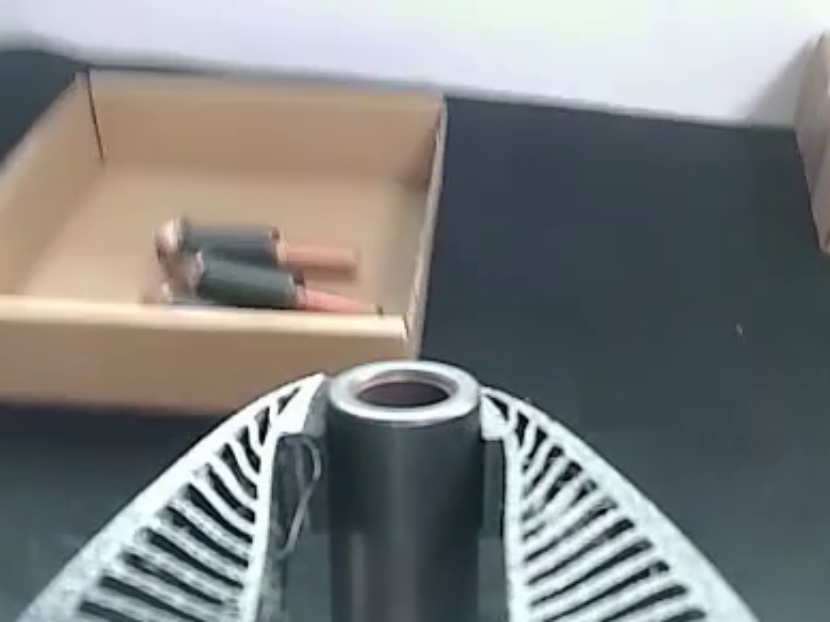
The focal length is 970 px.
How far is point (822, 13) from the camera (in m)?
0.443
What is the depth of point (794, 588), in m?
0.273
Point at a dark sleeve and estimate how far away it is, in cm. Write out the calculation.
Location: (403, 520)
Edges: (328, 525), (482, 525)
Apparent size = 482 - 328 = 154 px
Actual size: about 2.0 cm
Depth = focal length * actual size / apparent size = 970 * 2.0 / 154 = 12.6 cm
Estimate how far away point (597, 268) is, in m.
0.395
